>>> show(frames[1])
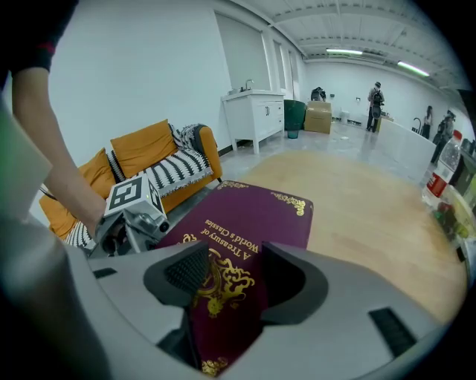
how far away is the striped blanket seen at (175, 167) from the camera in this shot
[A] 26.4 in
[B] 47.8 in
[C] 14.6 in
A
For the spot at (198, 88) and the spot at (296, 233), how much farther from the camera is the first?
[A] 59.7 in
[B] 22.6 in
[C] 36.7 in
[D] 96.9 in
C
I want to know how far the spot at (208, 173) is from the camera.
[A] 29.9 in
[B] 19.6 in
A
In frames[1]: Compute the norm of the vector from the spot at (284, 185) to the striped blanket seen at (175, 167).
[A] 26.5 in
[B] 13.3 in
A
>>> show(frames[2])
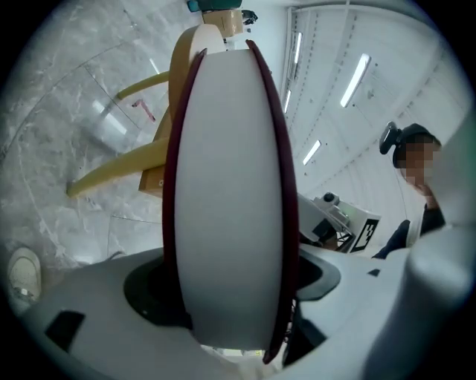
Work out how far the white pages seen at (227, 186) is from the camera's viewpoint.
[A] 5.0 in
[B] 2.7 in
B
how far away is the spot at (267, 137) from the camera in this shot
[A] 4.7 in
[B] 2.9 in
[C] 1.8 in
B
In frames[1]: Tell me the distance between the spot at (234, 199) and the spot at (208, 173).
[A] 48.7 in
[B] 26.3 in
B
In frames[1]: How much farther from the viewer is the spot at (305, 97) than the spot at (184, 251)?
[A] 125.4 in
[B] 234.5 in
A
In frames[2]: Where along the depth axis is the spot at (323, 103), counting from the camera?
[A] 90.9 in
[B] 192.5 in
A
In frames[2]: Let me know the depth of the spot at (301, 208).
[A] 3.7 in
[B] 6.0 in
A
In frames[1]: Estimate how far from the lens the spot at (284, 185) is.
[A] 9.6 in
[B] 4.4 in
A
